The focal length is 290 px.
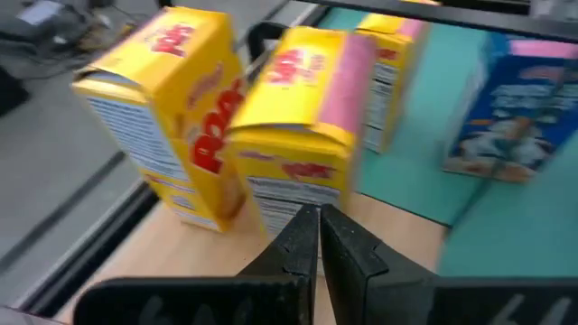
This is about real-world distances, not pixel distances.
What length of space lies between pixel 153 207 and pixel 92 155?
1566 millimetres

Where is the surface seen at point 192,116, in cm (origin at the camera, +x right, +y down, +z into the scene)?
(-4.7, -2.4, 14.0)

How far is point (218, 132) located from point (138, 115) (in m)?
0.05

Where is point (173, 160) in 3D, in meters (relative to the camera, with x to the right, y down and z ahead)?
(-0.057, -0.002, 0.142)

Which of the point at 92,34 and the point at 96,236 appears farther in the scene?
the point at 92,34

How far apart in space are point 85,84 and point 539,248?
1.016 ft

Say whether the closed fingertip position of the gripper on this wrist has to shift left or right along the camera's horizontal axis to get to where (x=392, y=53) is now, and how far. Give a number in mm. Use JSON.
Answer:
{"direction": "right", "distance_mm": 63}

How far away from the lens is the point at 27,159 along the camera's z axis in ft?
5.12

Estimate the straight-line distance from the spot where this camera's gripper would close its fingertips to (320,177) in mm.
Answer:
15

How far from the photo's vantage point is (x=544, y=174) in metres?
0.26

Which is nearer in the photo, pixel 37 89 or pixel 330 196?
pixel 330 196

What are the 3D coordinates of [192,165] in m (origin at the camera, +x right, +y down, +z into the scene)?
(-0.051, 0.000, 0.150)

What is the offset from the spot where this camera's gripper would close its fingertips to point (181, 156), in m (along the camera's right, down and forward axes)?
(-0.063, -0.023, 0.031)

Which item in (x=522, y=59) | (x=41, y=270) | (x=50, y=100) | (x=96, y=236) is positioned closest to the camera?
(x=522, y=59)

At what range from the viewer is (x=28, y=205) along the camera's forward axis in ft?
4.48

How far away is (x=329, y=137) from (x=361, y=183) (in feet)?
0.59

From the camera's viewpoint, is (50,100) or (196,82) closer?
(196,82)

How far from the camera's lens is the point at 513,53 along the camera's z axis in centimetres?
17.9

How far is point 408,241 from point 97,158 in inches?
67.70

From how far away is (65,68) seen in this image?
6.900 ft

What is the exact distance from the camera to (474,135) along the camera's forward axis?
0.760ft

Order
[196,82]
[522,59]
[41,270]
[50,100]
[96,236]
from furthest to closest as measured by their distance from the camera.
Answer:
[50,100]
[41,270]
[96,236]
[522,59]
[196,82]

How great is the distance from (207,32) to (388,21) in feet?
0.47

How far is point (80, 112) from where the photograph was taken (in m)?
1.77

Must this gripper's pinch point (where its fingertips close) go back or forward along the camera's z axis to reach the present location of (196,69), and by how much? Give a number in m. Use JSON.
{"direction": "forward", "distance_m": 0.025}

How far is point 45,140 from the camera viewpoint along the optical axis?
164.3cm

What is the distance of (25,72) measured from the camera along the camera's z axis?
2110 mm
